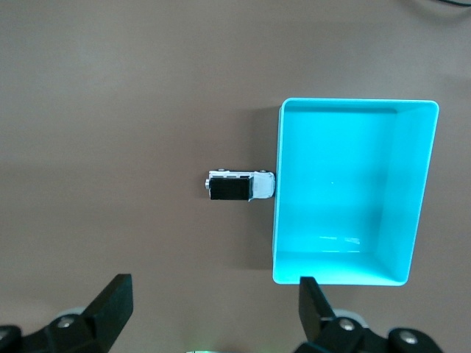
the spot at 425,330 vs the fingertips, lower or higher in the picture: Lower
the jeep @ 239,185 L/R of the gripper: Right
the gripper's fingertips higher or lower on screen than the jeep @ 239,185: Lower
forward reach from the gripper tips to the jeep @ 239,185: 355 mm
